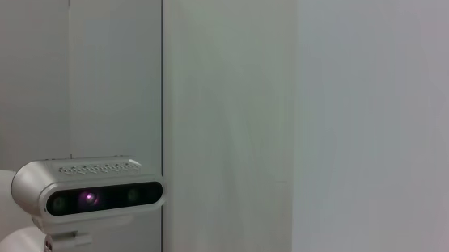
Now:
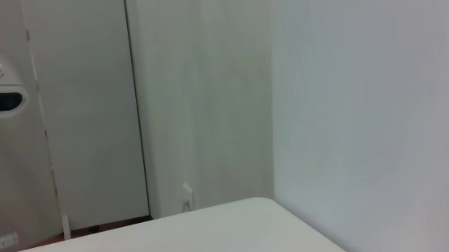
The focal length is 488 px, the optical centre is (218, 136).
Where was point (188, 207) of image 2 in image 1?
out of view
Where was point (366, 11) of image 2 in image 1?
[372, 178]
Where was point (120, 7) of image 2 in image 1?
[158, 138]
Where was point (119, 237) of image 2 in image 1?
out of view
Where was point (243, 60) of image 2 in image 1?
[266, 199]
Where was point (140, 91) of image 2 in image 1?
[166, 217]
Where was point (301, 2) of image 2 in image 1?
[318, 161]
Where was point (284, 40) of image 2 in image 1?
[303, 191]
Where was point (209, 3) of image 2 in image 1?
[240, 145]
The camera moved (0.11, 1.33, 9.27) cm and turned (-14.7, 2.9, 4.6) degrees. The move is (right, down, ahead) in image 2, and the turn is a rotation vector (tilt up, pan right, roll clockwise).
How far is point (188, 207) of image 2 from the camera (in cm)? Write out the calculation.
In image 1: out of view, so can't triangulate
Estimated depth ~ 171.1 cm
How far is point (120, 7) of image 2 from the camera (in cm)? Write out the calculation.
In image 1: (158, 138)
Lens distortion: small
With the camera's turn undone = (158, 138) rotated by (14.7, -2.9, -4.6) degrees = (126, 16)
Parallax in y = 16 - 7 = 9 px, too small to triangulate
Estimated depth ~ 205.4 cm
